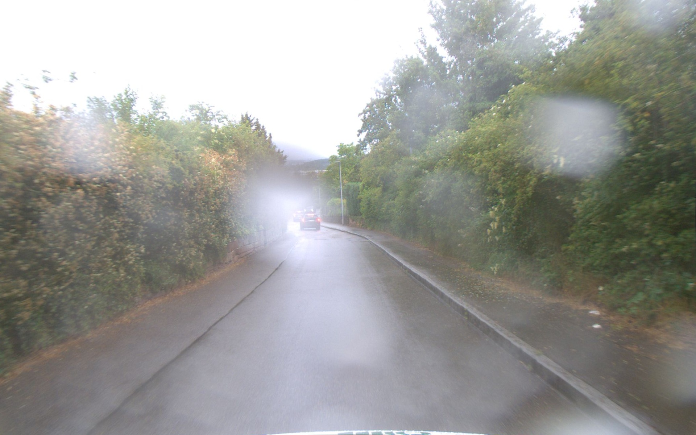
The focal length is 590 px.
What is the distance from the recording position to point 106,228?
7.70 metres

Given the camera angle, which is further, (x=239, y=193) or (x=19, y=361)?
(x=239, y=193)

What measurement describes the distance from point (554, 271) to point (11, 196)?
7495 mm

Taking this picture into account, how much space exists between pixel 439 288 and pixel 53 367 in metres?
7.51

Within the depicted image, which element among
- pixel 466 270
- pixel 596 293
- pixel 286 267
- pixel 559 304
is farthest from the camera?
pixel 286 267

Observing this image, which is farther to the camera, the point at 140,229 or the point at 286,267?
the point at 286,267

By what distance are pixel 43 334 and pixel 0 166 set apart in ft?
7.14

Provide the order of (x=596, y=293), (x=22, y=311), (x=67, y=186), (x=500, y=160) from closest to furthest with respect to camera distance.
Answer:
(x=22, y=311) → (x=67, y=186) → (x=596, y=293) → (x=500, y=160)

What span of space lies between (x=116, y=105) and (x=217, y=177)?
2.57 metres

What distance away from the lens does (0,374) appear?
18.0 feet

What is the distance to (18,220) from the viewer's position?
17.9 feet

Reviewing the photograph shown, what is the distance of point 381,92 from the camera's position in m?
36.7

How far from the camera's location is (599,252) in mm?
7745

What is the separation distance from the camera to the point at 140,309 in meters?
9.66

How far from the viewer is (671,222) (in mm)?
6620

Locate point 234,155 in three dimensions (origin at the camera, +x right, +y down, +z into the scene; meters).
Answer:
(-3.35, -1.56, 16.47)

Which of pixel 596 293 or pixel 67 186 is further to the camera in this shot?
pixel 596 293

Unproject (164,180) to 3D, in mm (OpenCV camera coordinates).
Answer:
(-3029, -506, 9373)

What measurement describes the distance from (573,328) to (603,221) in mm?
1500

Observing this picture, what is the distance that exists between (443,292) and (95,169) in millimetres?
6732

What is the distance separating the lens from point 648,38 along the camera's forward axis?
5452 millimetres

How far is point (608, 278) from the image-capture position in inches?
324

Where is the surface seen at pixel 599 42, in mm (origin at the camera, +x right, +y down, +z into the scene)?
(2390, -1588, 5693)
